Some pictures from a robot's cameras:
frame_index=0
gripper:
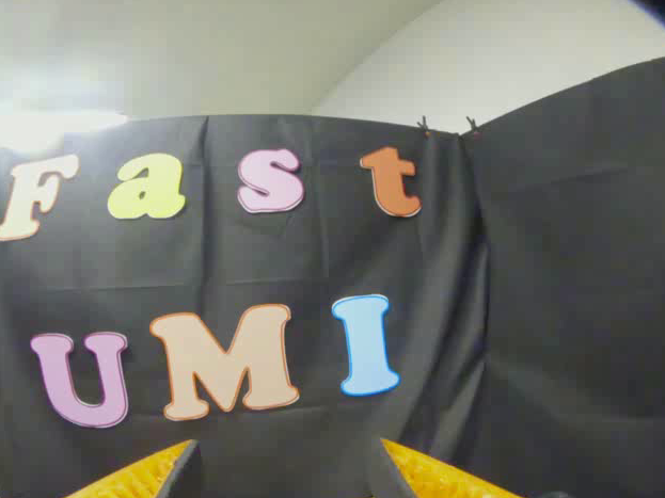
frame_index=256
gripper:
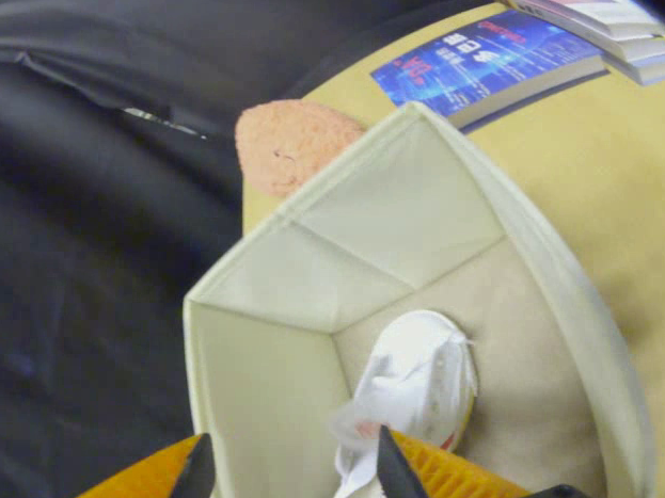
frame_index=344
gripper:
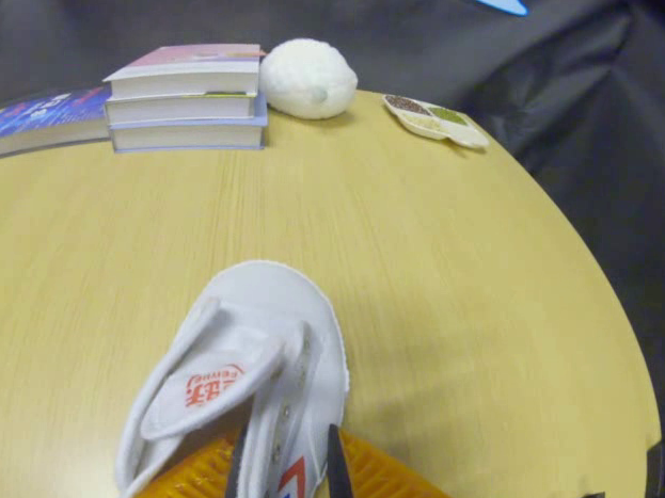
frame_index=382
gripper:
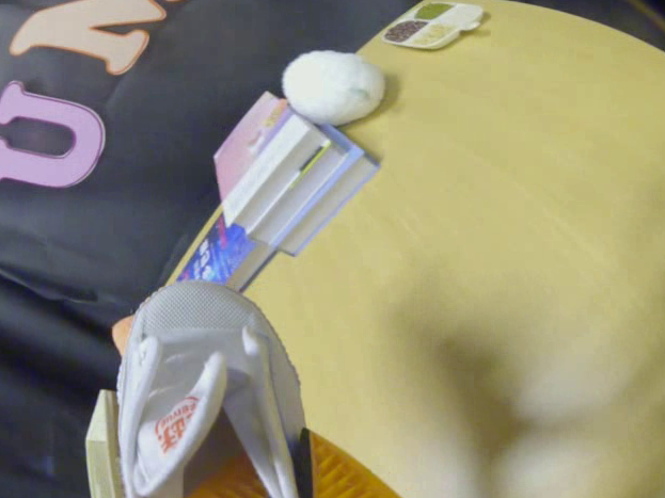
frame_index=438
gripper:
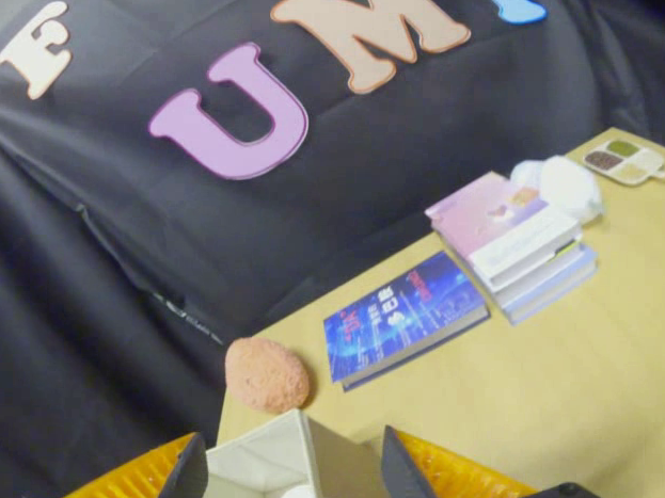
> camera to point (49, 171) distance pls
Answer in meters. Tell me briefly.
Approximately 0.694 metres.
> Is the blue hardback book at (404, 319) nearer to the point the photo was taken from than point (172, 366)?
Yep.
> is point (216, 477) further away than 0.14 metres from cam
Yep.
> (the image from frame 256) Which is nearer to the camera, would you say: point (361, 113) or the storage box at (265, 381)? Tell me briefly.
Looks like the storage box at (265, 381).
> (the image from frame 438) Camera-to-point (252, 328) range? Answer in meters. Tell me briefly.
Its depth is about 0.968 metres.
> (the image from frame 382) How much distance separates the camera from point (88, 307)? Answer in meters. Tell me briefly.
Approximately 0.889 metres.
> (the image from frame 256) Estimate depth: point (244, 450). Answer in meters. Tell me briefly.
I'd estimate 0.163 metres.
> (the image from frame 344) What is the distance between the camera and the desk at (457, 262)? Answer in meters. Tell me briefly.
About 0.296 metres from the camera.
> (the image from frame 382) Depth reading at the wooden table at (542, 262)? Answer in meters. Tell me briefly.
Estimated at 0.239 metres.
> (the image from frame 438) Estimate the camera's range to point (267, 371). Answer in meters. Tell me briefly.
It's 0.544 metres away.
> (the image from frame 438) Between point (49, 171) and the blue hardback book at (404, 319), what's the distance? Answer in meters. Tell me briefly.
About 0.956 metres apart.
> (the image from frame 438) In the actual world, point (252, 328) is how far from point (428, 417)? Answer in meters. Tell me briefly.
About 0.671 metres, straight-line.
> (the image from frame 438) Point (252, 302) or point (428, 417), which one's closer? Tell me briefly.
Point (428, 417) is the nearer one.
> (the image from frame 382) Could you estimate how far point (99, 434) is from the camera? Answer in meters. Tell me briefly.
I'd say 0.381 metres.
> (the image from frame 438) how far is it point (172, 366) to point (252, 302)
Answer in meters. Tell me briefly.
Looks like 0.303 metres.
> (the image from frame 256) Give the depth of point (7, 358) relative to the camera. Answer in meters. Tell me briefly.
Approximately 0.277 metres.
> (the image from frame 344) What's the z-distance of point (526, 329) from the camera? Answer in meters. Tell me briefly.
It's about 0.258 metres away.
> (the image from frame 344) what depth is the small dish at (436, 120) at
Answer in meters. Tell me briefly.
About 0.521 metres.
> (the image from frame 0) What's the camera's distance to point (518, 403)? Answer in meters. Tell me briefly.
I'd say 0.867 metres.
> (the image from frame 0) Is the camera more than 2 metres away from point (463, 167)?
Nope.
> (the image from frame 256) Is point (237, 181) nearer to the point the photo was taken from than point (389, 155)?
Nope.
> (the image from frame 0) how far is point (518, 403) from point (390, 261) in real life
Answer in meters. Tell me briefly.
That's roughly 0.653 metres.
